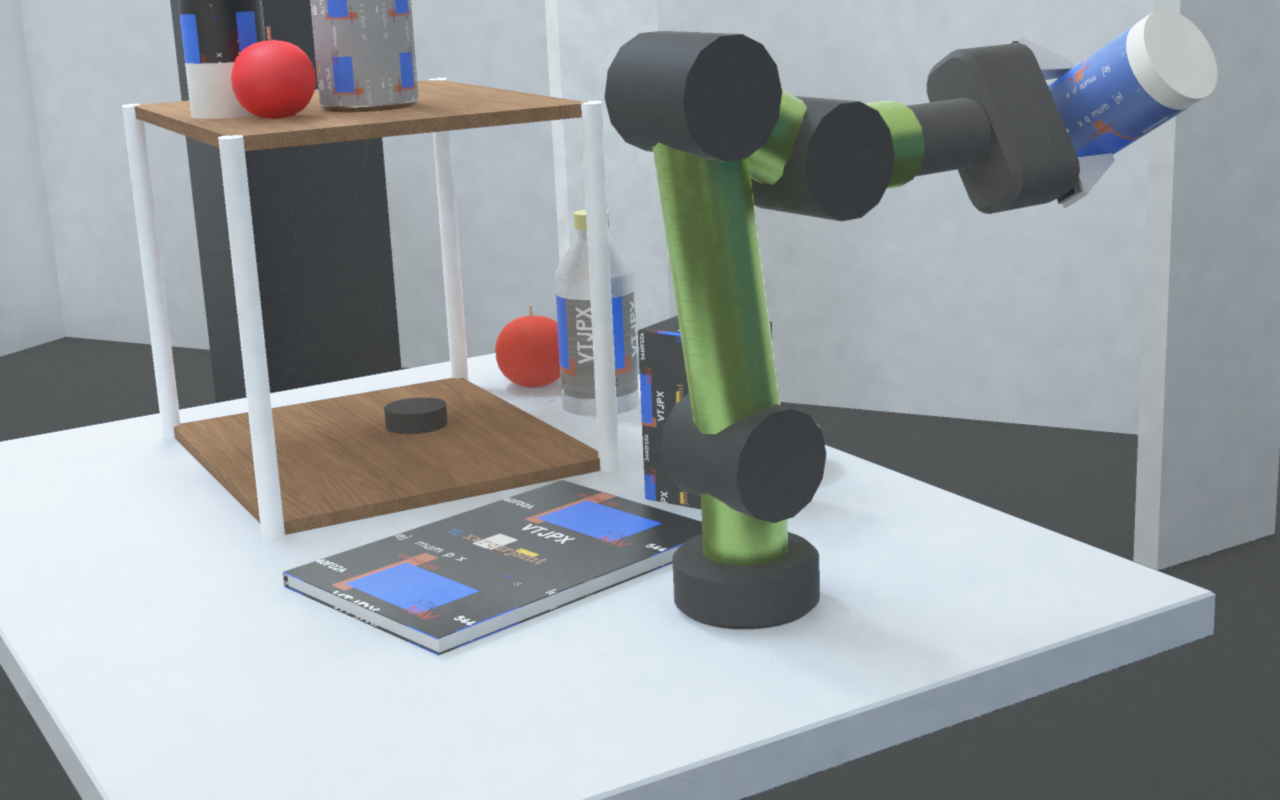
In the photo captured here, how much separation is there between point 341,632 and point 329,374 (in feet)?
7.49

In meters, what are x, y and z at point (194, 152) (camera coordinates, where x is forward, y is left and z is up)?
(3.241, 0.849, 0.471)

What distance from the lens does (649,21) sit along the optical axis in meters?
2.81

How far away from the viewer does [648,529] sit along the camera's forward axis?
1158 mm

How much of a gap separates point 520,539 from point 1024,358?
3.05 metres

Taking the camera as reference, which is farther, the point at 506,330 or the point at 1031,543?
the point at 506,330

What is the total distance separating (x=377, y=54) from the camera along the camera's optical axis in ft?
4.08

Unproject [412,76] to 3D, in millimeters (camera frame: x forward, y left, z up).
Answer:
(1273, 170, 242)

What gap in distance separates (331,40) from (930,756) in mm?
1608

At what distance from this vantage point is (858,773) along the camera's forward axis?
8.032 ft

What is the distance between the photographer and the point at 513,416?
144.7 centimetres

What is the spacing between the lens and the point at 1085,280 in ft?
12.85

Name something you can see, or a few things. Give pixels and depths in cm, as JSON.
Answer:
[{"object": "bottle", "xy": [580, 327], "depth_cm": 145.5}]

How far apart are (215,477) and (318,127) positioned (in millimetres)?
327

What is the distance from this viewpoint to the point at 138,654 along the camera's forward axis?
1019 millimetres

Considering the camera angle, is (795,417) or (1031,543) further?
(1031,543)

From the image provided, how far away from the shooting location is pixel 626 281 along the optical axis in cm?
145.7

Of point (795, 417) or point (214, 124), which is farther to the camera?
point (214, 124)
